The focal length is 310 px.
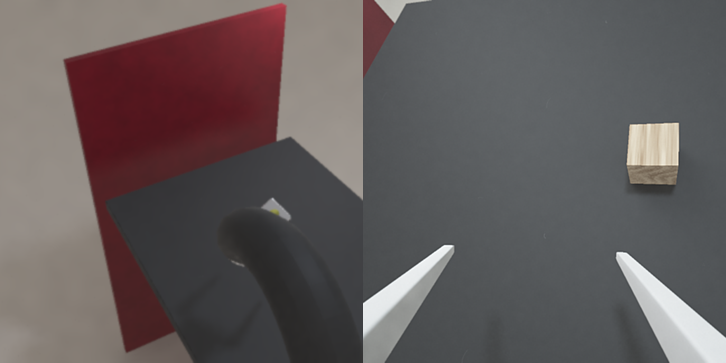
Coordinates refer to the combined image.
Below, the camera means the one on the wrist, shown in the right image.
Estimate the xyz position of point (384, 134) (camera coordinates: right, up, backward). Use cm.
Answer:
(-20.6, 6.0, -39.4)

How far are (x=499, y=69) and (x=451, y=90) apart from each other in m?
0.07

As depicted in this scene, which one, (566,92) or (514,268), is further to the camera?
(566,92)

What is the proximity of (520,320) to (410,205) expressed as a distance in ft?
0.57

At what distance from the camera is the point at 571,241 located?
260 mm

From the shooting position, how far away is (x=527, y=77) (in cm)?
35.3

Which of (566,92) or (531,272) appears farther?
(566,92)

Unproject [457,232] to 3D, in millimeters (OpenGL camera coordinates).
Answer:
(-85, -50, -300)

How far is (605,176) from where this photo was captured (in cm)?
27.4

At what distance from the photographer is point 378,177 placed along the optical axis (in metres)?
0.37

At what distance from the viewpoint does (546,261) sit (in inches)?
10.23

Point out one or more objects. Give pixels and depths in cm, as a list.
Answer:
- block [653,153]: 23.0 cm

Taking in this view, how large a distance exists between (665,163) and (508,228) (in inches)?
5.75

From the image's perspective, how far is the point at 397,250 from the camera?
0.32 m

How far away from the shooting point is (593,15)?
35.8 centimetres

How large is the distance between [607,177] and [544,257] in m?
0.09

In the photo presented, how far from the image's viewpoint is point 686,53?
0.30m
